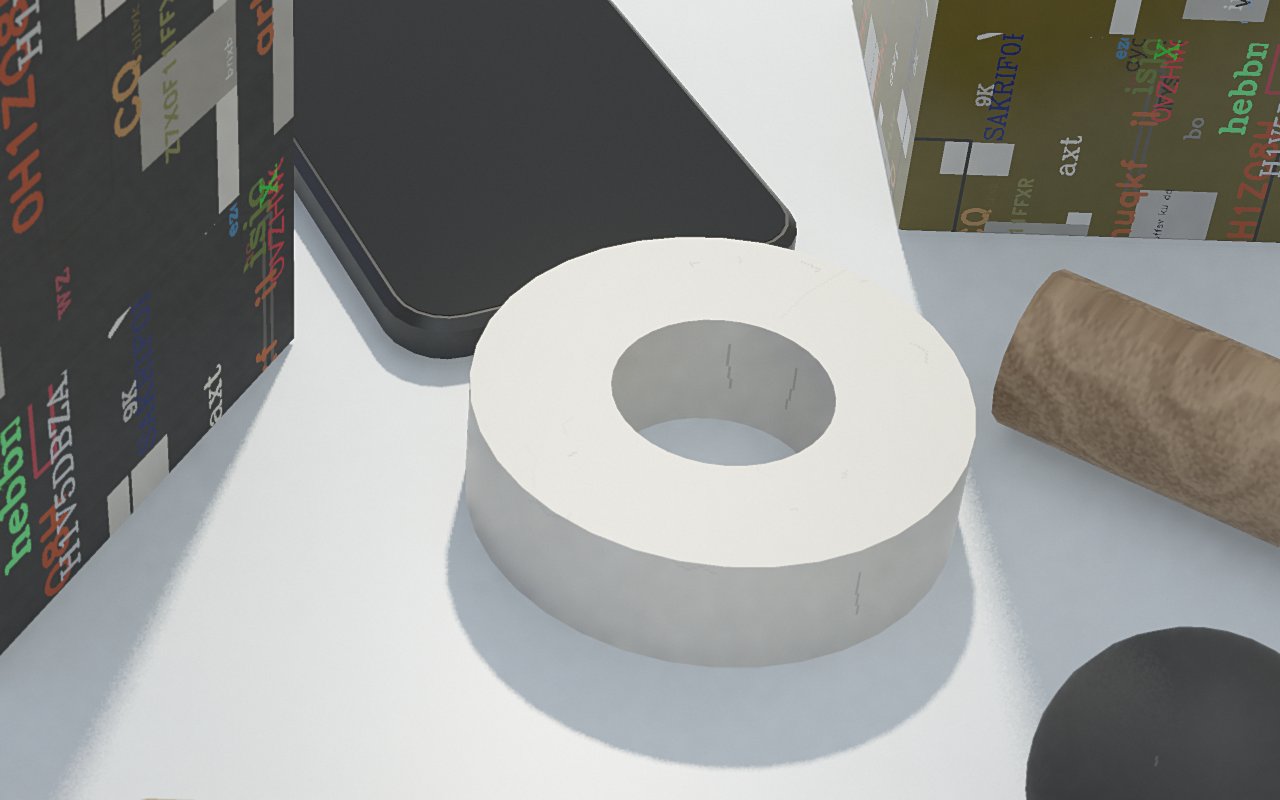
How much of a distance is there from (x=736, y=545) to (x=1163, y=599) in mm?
68

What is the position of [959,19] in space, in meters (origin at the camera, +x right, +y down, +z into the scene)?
(0.050, -0.059, 0.419)

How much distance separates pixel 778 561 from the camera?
35.6 centimetres

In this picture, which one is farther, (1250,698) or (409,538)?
(409,538)

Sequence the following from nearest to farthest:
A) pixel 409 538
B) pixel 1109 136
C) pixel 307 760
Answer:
pixel 307 760 < pixel 409 538 < pixel 1109 136

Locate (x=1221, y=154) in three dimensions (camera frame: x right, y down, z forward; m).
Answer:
(0.094, -0.040, 0.439)

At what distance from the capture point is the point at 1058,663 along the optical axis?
37.2cm

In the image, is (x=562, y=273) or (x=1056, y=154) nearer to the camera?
(x=562, y=273)

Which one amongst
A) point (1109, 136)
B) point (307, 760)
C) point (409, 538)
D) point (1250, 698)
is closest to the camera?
point (1250, 698)

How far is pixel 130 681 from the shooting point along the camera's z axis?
35.6 centimetres

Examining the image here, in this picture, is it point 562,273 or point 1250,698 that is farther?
point 562,273

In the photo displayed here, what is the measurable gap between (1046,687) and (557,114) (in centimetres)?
13.7

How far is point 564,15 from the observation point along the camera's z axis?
18.62 inches

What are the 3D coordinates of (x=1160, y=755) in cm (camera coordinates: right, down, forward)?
(6.0, 4.1, 31.2)

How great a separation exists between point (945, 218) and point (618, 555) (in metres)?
0.114

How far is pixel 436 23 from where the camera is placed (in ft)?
1.535

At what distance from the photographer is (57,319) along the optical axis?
341 mm

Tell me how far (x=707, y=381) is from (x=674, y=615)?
0.052 meters

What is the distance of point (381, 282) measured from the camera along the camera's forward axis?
41.2cm

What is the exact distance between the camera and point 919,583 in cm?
37.6

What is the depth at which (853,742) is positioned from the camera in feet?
1.175

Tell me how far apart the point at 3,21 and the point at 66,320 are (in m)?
0.049

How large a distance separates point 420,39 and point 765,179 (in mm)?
64
